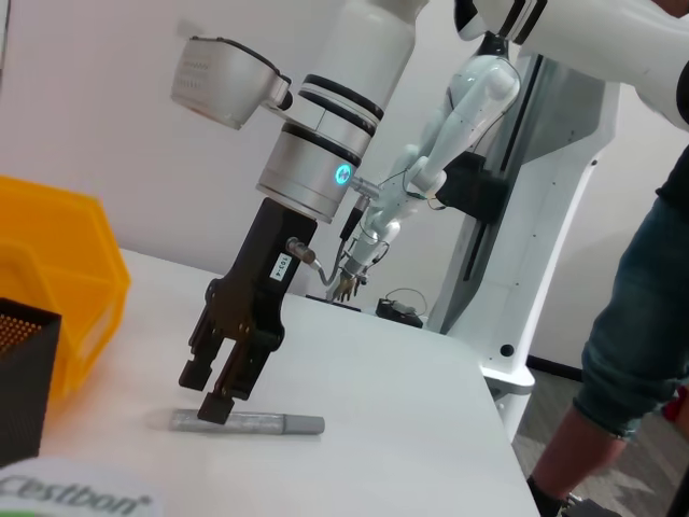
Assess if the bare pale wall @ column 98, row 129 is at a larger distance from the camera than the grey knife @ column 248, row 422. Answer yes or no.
Yes

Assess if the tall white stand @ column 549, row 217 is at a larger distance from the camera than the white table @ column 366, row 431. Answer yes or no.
Yes

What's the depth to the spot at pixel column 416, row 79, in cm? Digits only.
250.3

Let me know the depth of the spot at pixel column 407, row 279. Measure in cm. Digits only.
275.8

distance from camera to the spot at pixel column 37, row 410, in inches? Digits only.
12.9

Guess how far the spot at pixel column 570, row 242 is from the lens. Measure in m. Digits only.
2.869

